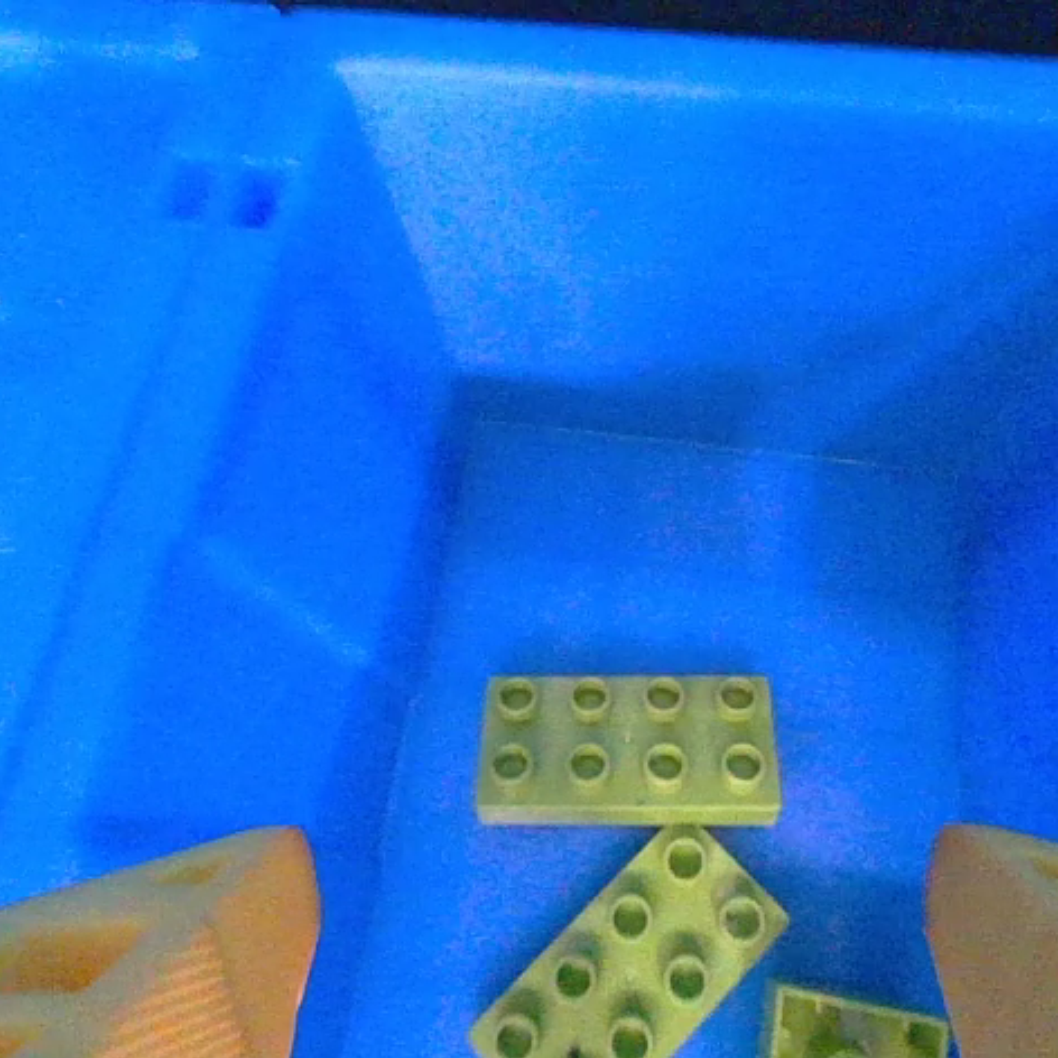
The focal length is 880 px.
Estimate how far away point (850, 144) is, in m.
0.131
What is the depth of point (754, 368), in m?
0.189
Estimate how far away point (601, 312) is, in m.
0.177
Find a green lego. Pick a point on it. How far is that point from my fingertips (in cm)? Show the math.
Where the fingertips would meet: at (619, 872), depth: about 9.3 cm
Green lego: at (626, 985), depth: about 17.3 cm
Forward = object depth - fingertip depth = 17.3 - 9.3 = 8.0 cm
Right of the fingertips: about 0.3 cm
Down from the fingertips: about 5.2 cm
Distance = sqrt(forward^2 + right^2 + down^2) = sqrt(8.0^2 + 0.3^2 + 5.2^2) = 9.5 cm
